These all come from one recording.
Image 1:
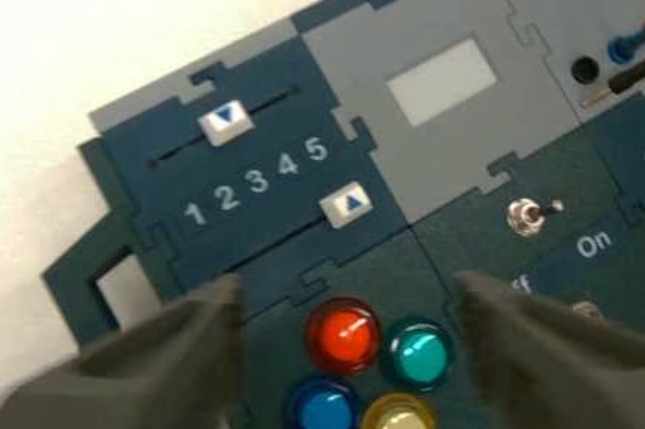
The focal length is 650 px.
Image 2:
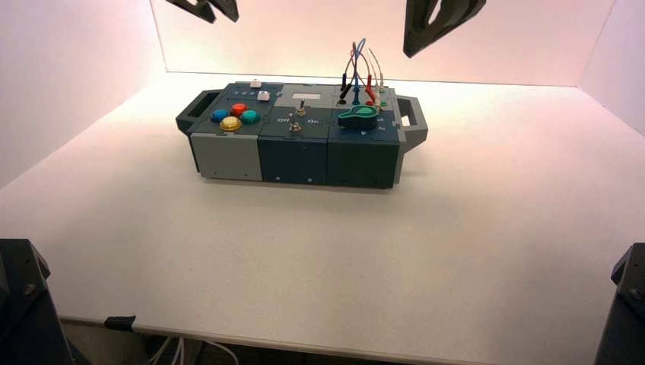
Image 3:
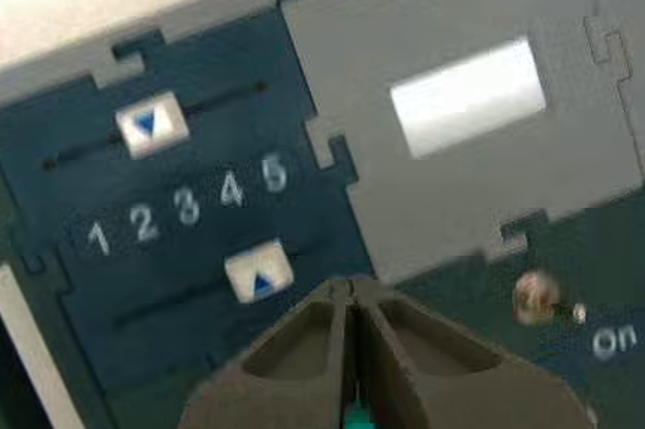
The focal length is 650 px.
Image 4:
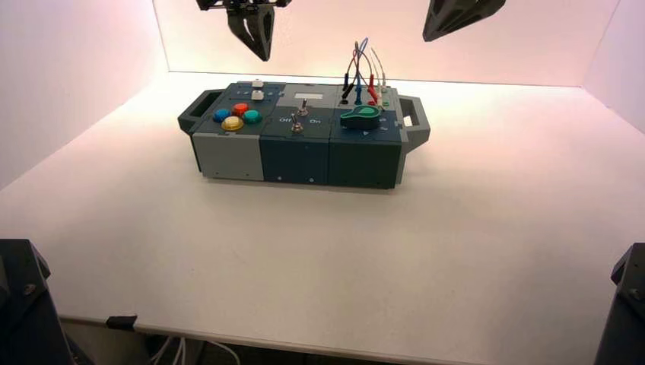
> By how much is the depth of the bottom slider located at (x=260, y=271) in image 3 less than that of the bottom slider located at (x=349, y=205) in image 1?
71 mm
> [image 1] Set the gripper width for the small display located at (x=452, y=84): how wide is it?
about 26 mm
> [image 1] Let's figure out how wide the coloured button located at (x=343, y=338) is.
about 32 mm
